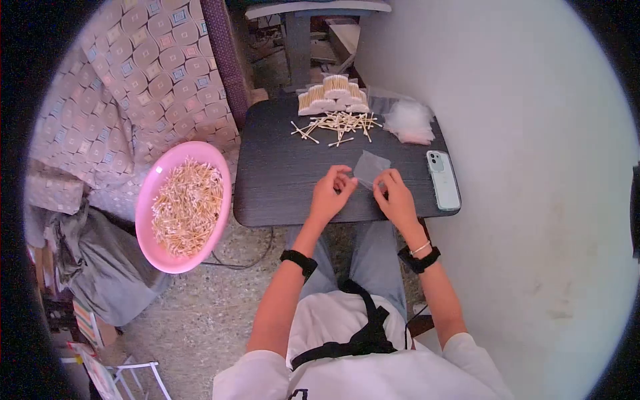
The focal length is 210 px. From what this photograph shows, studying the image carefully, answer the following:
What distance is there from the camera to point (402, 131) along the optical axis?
509 millimetres

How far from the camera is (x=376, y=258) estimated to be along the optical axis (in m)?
0.589

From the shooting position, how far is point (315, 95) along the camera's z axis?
466 millimetres

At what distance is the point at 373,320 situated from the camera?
389 mm

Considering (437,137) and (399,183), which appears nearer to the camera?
(399,183)

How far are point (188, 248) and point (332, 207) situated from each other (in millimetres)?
378

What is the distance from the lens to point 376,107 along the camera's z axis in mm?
533

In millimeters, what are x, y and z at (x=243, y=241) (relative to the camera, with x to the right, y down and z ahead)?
(-437, 140, 897)

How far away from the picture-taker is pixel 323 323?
39.1 cm

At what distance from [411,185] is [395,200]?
4.40 inches

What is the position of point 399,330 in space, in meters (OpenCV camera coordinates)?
(0.148, 0.274, 0.396)

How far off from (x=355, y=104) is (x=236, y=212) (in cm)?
41.3

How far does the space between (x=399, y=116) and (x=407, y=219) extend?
0.329 m

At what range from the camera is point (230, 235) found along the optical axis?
2.956 ft

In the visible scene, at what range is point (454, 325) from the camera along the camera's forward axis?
308mm

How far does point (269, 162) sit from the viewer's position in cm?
48.0

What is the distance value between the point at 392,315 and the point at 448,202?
31.3 cm

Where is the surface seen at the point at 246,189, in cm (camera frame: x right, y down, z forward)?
(-21.9, -5.5, 46.8)

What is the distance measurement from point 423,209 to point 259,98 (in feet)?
1.980
